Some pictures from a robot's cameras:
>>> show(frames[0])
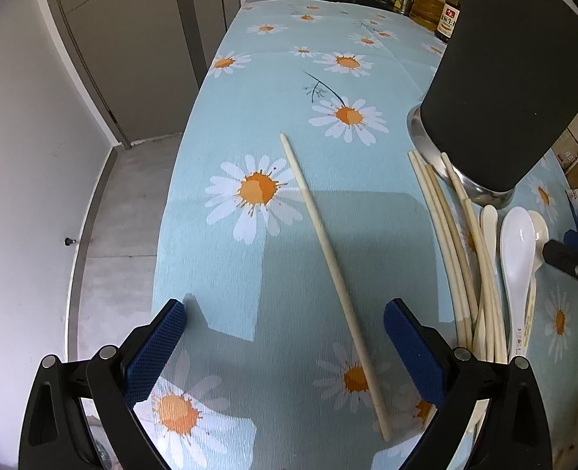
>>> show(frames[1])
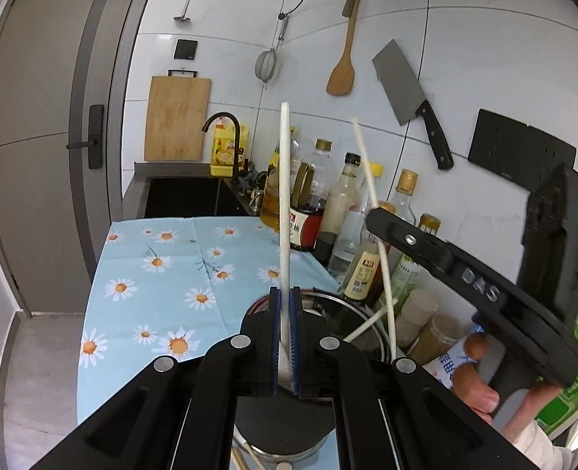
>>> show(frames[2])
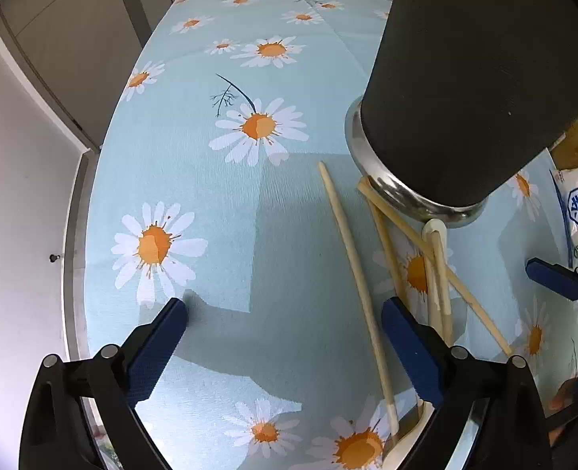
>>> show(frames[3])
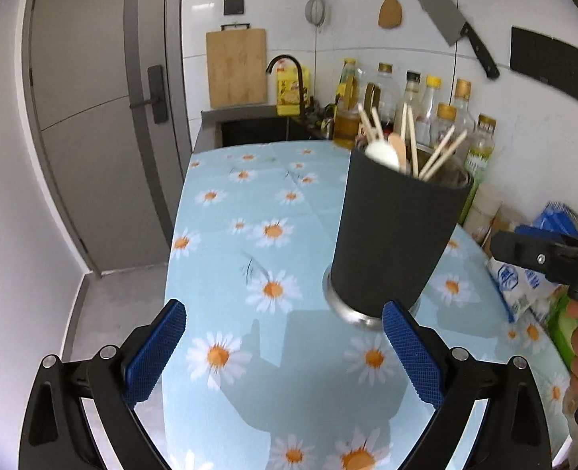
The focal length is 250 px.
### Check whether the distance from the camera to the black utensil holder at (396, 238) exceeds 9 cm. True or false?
true

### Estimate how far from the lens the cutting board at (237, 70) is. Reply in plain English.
The depth is 86.2 cm.

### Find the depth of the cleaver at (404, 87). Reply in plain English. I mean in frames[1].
35.7 cm from the camera.

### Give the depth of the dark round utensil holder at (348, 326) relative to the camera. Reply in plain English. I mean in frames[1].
I'd say 19.8 cm.

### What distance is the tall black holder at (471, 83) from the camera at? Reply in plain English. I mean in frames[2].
The depth is 5.5 cm.

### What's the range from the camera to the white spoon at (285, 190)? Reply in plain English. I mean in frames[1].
Depth: 14.0 cm.

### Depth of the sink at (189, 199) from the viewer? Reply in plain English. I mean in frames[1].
Roughly 95.5 cm from the viewpoint.

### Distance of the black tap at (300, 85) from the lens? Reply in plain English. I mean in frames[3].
85.7 cm, roughly.

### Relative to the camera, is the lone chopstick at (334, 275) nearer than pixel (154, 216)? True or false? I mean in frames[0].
true

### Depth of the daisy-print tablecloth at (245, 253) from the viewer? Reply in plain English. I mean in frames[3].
Around 31.5 cm.

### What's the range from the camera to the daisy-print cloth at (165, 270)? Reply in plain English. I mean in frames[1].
It's roughly 41.1 cm from the lens.

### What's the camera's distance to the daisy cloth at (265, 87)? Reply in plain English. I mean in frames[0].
About 18.8 cm from the camera.

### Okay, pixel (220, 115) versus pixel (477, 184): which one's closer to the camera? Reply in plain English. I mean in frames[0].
Closer: pixel (477, 184)

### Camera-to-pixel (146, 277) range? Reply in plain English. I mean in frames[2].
Its depth is about 11.6 cm.

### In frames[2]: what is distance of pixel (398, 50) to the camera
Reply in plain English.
Its depth is about 7.2 cm.

